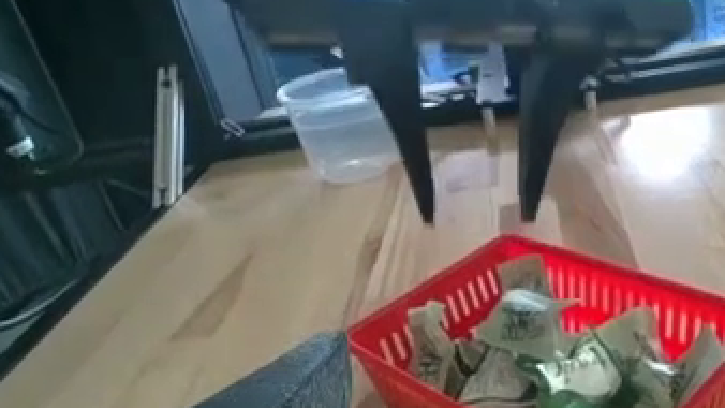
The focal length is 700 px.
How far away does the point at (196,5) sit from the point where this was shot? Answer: ~30.7 inches
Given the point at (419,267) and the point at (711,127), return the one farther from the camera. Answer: the point at (711,127)
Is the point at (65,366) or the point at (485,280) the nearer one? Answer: the point at (485,280)
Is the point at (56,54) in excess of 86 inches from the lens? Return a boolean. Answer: true
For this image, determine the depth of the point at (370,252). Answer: ~20.5 inches
